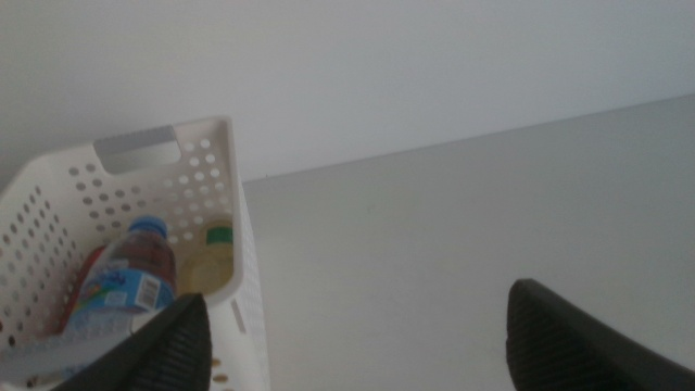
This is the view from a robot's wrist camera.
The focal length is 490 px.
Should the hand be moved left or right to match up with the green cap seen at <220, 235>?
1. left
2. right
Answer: 1
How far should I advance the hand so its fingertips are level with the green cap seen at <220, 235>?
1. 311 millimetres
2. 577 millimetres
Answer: 1
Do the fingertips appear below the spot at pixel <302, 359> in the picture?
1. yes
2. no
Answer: 2
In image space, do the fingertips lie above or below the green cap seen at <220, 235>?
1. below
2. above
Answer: 1
